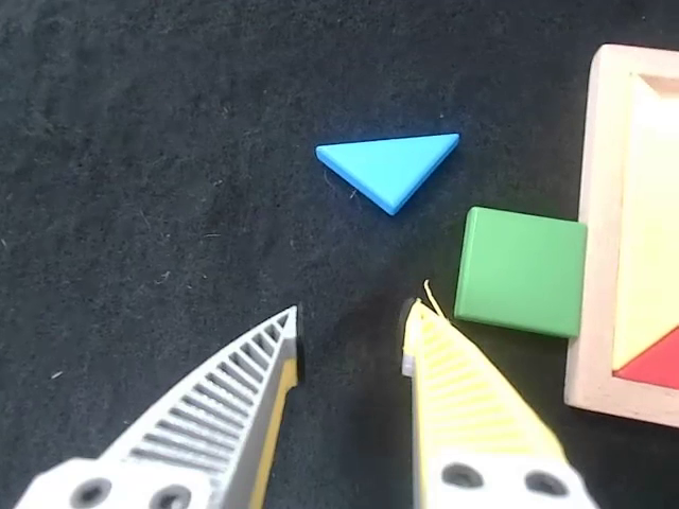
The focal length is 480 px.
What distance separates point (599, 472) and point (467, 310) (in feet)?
0.198

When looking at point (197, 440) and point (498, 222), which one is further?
point (498, 222)

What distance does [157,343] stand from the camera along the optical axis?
0.160m

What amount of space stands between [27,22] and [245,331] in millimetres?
157

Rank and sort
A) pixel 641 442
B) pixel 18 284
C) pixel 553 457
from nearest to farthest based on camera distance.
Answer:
pixel 553 457 < pixel 641 442 < pixel 18 284

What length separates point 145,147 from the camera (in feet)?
0.582

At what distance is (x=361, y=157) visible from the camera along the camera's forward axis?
16.2 centimetres

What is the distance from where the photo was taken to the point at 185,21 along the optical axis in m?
0.189

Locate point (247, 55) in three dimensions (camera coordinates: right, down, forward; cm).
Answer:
(-3.0, -7.3, 18.3)

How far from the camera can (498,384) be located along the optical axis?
97mm

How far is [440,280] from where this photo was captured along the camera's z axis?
15.7 centimetres

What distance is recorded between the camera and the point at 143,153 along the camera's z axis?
0.177 metres

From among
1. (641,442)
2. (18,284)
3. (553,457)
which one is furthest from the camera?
(18,284)

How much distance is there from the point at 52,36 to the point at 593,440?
0.241 metres

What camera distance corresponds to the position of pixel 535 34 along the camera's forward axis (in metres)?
0.173

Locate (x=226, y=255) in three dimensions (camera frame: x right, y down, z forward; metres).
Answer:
(-0.035, 0.002, 0.165)

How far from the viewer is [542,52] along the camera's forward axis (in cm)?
17.1

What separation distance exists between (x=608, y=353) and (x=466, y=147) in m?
0.077

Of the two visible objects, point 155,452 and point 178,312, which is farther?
point 178,312

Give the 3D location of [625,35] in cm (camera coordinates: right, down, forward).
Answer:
(10.4, -7.5, 16.9)

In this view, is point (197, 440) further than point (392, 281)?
No

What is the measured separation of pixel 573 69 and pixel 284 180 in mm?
108
